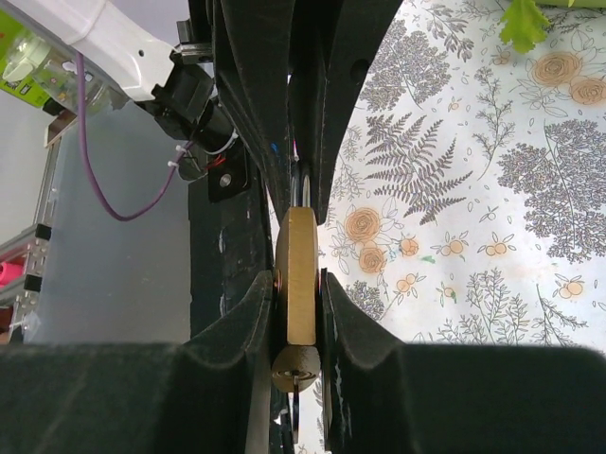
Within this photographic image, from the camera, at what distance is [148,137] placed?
67.9cm

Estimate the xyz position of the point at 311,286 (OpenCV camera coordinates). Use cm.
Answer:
(0.3, 1.7, 11.8)

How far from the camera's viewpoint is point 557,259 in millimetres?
300

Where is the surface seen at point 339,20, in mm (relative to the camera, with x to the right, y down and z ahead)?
(12, -67, 118)

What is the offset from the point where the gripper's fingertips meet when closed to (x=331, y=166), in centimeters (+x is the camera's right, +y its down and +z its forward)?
(1.4, -4.7, 1.5)

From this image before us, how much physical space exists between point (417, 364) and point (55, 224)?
876 mm

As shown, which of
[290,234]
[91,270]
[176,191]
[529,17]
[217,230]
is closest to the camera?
[290,234]

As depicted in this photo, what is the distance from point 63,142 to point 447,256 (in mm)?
895

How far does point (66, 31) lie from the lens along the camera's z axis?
36.1 cm

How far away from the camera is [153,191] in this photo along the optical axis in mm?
611

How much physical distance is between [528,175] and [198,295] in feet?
1.29

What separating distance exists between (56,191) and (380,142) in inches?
28.35

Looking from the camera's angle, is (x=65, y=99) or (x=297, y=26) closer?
(x=297, y=26)

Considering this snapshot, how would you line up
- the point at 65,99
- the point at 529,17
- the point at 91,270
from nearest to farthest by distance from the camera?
the point at 529,17 → the point at 91,270 → the point at 65,99

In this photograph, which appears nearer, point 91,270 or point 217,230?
point 217,230

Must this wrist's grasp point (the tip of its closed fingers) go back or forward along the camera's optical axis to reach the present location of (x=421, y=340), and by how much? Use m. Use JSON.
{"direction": "forward", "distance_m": 0.181}

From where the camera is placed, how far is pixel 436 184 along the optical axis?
1.223ft

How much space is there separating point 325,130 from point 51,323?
2.242 feet

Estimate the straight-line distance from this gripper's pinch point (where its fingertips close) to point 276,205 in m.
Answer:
0.04

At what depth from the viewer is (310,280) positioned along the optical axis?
4.69 inches

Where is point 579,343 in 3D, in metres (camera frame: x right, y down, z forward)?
(0.206, 0.084, 0.275)

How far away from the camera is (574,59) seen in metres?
0.35

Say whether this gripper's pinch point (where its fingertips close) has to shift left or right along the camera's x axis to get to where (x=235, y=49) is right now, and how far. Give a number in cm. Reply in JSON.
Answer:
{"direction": "left", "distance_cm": 2.0}

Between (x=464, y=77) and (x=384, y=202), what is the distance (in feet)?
0.53

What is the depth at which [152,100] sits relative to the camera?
43.5 centimetres

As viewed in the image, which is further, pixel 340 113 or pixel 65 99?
pixel 65 99

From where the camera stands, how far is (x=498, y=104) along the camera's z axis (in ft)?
1.21
